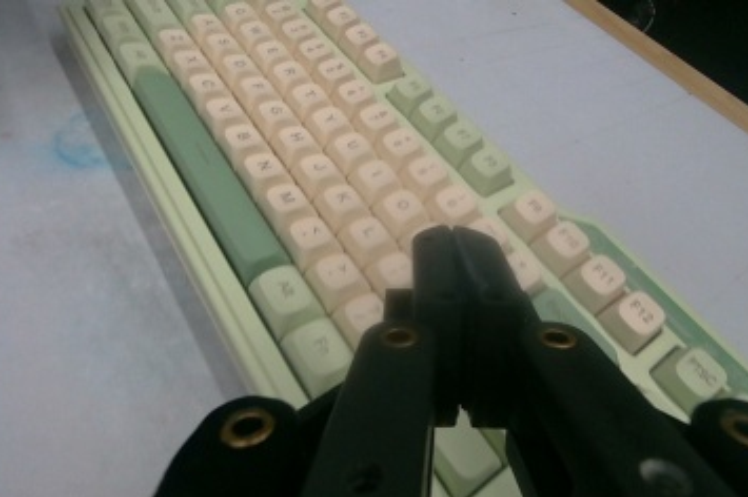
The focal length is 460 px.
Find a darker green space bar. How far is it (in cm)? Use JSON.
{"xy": [256, 253], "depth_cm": 15.7}
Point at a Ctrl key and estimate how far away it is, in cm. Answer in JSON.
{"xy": [690, 373], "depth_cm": 15.3}
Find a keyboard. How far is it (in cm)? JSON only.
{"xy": [308, 154], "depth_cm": 19.1}
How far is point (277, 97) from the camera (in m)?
0.208
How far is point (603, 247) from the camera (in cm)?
19.1
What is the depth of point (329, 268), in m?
0.158
